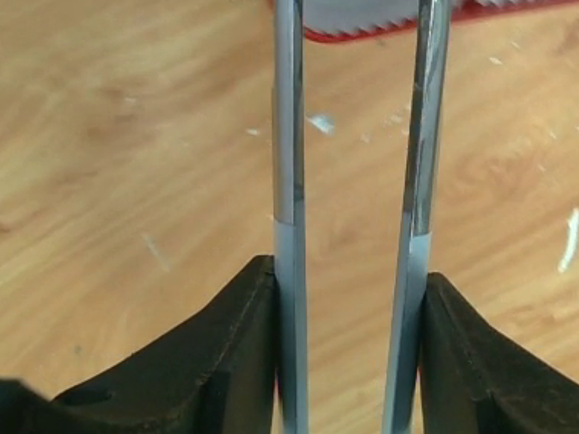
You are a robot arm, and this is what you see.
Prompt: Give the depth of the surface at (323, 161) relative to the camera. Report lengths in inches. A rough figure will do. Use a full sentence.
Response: As far as I can tell, the surface at (323, 161) is 11 in from the camera.

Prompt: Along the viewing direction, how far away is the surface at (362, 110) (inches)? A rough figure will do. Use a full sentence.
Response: The range from the camera to the surface at (362, 110) is 11 in.

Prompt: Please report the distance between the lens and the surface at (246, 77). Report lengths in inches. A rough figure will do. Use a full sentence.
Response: The distance from the camera to the surface at (246, 77) is 11 in.

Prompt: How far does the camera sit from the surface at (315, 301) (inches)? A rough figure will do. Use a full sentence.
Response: In camera coordinates, the surface at (315, 301) has a depth of 12 in.

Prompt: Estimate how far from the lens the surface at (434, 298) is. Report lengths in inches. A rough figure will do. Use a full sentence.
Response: The surface at (434, 298) has a depth from the camera of 5 in.

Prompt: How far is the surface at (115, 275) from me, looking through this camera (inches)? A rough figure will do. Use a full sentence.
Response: The surface at (115, 275) has a depth from the camera of 12 in.

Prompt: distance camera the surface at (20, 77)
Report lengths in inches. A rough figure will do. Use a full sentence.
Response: The estimated depth of the surface at (20, 77) from the camera is 11 in.

